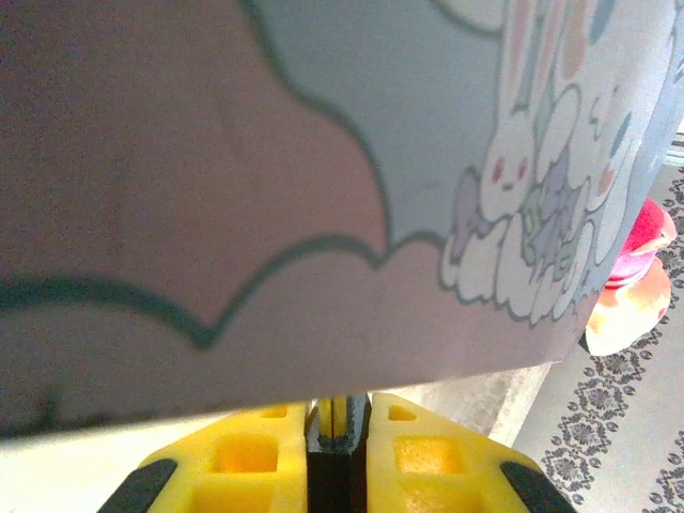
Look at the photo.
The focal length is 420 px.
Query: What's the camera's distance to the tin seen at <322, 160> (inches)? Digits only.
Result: 1.9
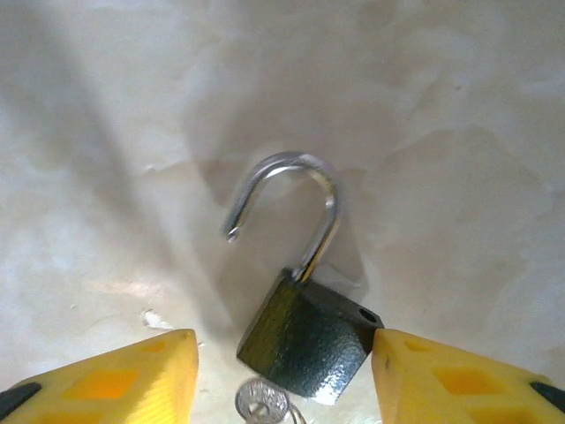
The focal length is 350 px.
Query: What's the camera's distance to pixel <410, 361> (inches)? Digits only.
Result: 2.8
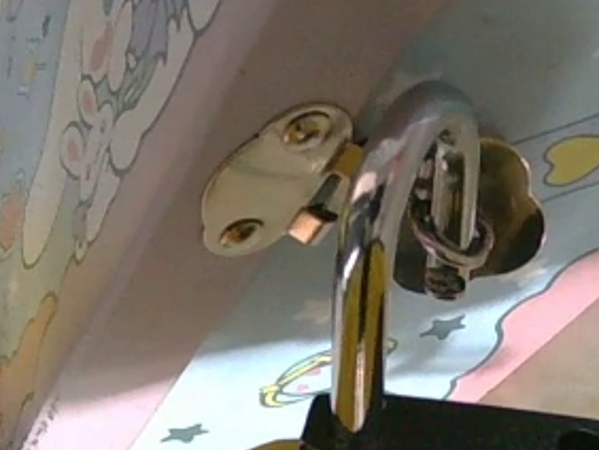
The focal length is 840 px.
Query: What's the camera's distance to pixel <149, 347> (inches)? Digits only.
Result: 4.5
